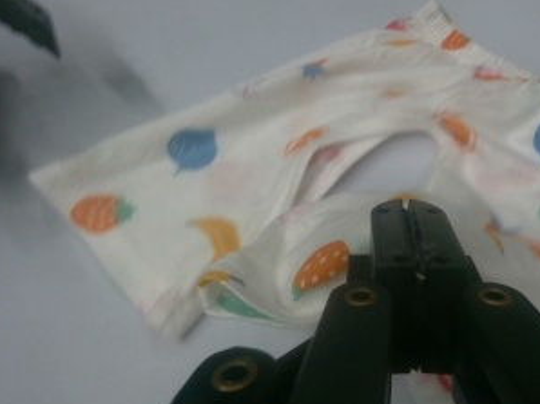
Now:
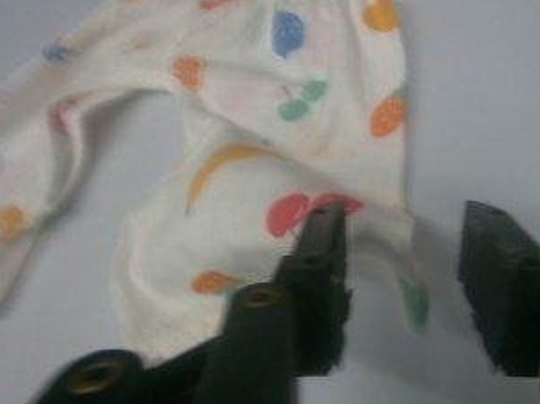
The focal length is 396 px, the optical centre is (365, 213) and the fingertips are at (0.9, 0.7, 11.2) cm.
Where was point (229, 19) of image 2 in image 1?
[503, 96]
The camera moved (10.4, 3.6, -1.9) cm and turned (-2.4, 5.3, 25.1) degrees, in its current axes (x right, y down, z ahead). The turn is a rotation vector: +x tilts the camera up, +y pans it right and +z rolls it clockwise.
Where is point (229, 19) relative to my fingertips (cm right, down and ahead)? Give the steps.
In image 1: (503, 96)
Lens distortion: small
Without the rotation = (503, 96) rotated by (2.4, -5.3, -25.1) degrees = (401, 41)
Parallax in x = 401 − 229 = 172 px
Pixels from centre = 401 − 365 = 36 px
Depth = (focal length × move right − pixels from centre × move ahead) / parallax = (396 × 10.4 − 36 × (-1.9)) / 172 = (4118.4 − (-68.4)) / 172 = 4186.8 / 172 = 24.3 cm
Right of the camera ≈ -8.5 cm
Down from the camera ≈ -12.1 cm
From the fingertips = (right, down, depth) − fingertips = (-8.5, -12.1, 24.3) − (0.9, 0.7, 11.2) = (-9.4, -12.8, 13.1) cm
Between the fingers? no
